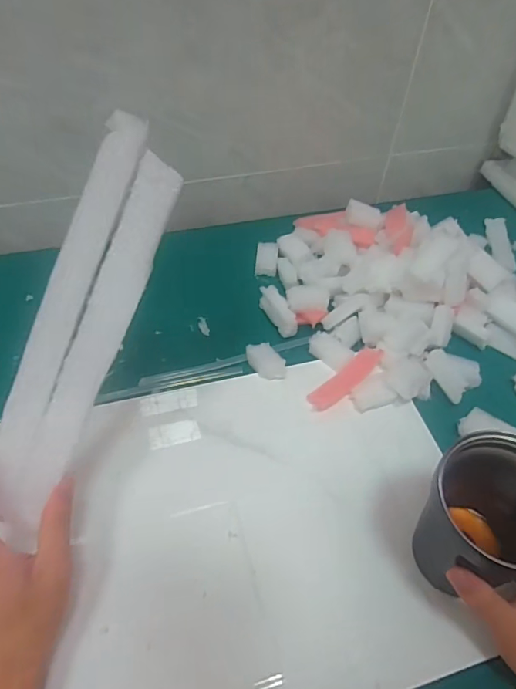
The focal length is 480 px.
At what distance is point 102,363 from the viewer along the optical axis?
1.063ft

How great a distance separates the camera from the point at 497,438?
0.321 metres

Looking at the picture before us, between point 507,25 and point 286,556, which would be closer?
point 286,556

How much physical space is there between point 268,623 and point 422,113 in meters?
0.701

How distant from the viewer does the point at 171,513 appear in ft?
1.375

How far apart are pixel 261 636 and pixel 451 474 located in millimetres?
194

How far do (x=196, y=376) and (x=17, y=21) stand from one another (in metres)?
0.415

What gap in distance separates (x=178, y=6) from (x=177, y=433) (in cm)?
45.0

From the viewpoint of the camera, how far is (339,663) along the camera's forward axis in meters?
0.360

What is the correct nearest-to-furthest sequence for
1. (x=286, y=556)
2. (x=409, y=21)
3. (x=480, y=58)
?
(x=286, y=556) < (x=409, y=21) < (x=480, y=58)

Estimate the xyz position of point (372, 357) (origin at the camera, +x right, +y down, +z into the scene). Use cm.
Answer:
(12.4, 1.4, 51.9)

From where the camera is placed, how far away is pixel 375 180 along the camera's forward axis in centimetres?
77.8

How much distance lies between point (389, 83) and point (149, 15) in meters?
0.340

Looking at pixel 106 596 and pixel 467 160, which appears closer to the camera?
pixel 106 596

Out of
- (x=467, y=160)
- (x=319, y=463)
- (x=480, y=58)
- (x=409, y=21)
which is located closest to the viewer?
(x=319, y=463)

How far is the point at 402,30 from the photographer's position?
618 millimetres

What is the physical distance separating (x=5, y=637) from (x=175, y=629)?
0.404ft

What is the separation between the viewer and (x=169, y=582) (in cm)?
38.9

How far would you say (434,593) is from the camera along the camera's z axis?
0.386m

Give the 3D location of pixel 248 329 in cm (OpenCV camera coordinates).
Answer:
(-1.1, -1.7, 56.9)

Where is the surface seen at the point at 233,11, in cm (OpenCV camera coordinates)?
(-2.7, -37.1, 53.1)

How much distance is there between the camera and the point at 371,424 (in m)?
0.485
